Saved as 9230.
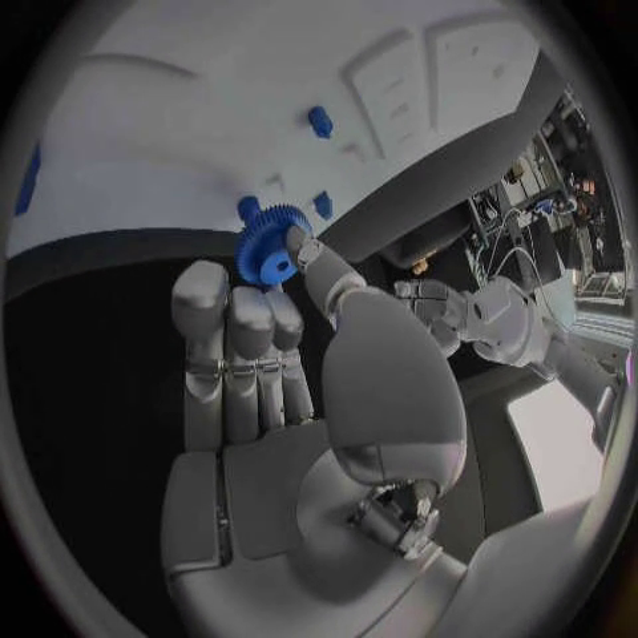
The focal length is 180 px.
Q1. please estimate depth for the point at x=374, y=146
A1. 14.6 centimeters.

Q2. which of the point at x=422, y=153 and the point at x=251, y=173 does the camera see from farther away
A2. The point at x=422, y=153.

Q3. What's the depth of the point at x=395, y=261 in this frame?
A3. 119.1 centimeters.

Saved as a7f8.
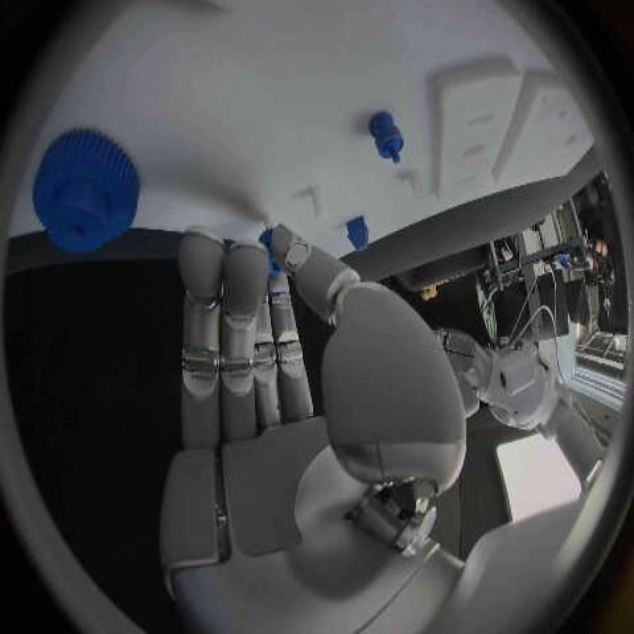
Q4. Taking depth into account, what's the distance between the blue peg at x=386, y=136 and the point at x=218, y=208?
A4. 10.7 centimeters.

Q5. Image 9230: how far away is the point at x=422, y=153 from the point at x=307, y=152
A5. 15.8 centimeters.

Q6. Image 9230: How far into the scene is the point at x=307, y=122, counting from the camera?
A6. 10.3 centimeters.

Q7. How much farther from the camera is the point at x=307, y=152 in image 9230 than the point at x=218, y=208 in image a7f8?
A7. 2.7 centimeters.

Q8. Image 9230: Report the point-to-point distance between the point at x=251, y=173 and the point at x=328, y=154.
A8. 7.2 centimeters.

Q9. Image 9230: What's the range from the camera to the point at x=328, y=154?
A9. 14.1 centimeters.

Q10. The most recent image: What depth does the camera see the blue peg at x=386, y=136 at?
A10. 6.3 centimeters.

